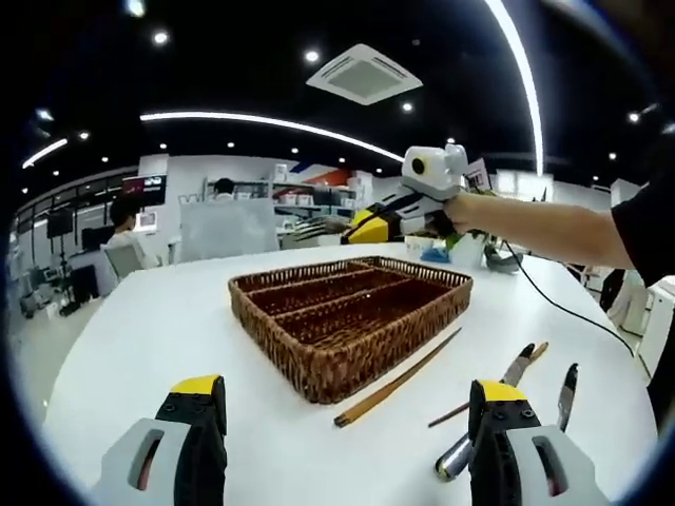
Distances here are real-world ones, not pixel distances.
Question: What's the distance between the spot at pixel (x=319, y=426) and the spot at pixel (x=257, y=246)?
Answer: 93.3 cm.

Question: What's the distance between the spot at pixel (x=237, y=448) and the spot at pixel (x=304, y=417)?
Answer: 5.7 cm.

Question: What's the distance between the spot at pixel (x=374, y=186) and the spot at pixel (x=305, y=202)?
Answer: 236.2 cm.

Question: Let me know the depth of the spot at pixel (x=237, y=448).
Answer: 9.8 cm.

